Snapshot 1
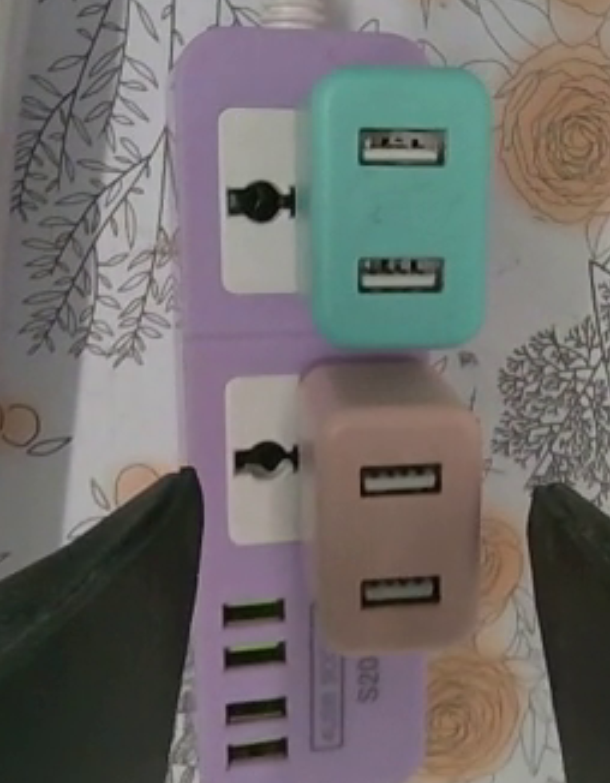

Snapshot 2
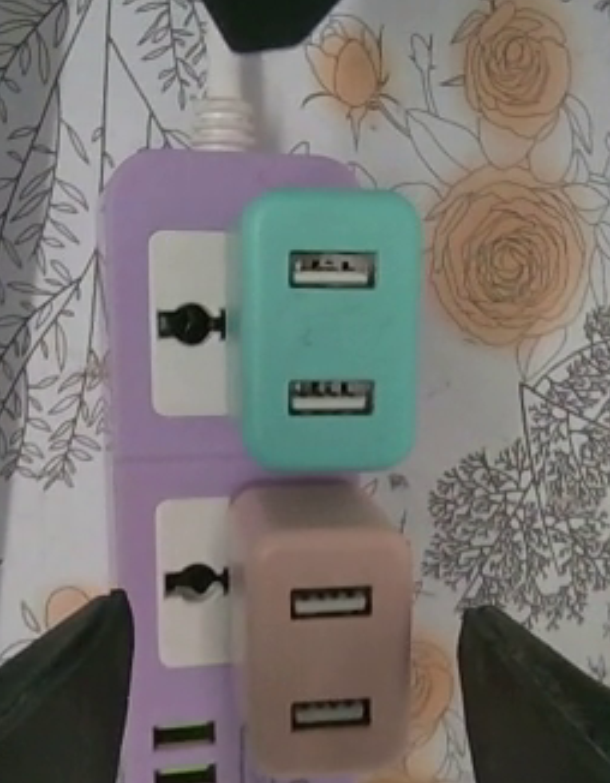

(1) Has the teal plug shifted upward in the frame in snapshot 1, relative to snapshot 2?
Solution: yes
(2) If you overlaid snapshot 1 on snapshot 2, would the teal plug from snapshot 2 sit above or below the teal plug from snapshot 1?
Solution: below
